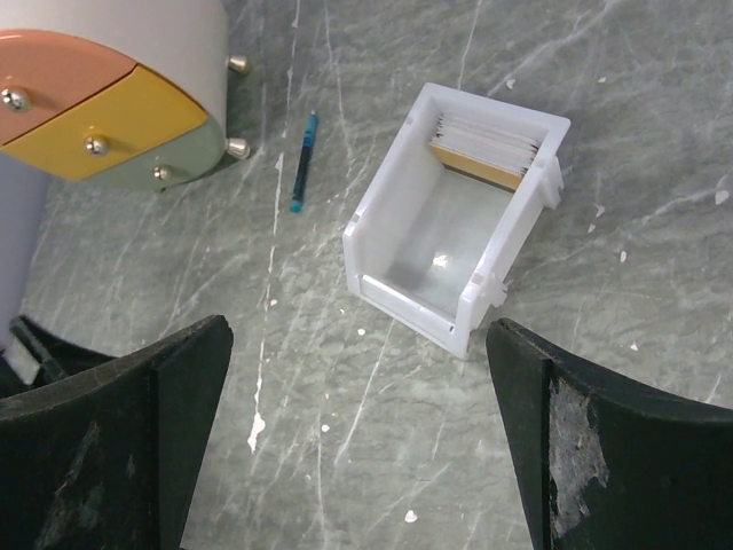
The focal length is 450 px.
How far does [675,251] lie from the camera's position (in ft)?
1.06

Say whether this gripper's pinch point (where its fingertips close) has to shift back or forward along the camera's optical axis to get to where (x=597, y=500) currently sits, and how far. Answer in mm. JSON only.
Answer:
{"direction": "back", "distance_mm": 73}

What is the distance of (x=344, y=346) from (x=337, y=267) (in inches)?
3.12

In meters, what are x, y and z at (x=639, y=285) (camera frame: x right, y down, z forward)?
(0.194, 0.010, 0.327)

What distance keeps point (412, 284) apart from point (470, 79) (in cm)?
20.6

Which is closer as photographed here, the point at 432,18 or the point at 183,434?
the point at 183,434

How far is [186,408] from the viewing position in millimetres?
115

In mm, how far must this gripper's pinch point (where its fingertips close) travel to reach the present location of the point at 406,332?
257

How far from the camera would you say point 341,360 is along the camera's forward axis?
424 millimetres

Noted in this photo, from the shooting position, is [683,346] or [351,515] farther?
[351,515]

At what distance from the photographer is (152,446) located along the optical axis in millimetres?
98

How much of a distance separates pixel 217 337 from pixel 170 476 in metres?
0.04

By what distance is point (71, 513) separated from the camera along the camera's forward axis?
72 mm

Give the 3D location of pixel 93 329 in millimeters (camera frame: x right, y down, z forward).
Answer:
(-386, 79, 611)

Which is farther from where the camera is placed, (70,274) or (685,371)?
(70,274)

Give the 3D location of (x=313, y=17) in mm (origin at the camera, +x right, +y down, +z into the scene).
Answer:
(-77, -314, 552)

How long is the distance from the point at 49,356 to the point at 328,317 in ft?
0.80

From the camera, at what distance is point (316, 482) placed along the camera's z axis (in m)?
0.41

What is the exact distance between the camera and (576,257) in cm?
35.1

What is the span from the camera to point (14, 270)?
0.72 meters

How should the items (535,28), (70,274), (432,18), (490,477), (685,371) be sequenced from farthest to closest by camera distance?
(70,274), (432,18), (535,28), (490,477), (685,371)

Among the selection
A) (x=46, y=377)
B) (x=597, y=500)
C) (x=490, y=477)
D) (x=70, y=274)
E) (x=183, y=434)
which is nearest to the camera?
(x=597, y=500)

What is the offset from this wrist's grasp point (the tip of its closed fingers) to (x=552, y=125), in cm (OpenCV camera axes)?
(12.4, -11.6, 15.5)

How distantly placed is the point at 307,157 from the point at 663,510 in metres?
0.48

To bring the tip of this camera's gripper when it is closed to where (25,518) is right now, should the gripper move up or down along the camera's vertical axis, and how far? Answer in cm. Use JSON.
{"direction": "down", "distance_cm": 1.9}

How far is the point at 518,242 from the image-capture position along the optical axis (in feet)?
1.14

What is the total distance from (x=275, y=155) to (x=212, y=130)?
0.267 feet
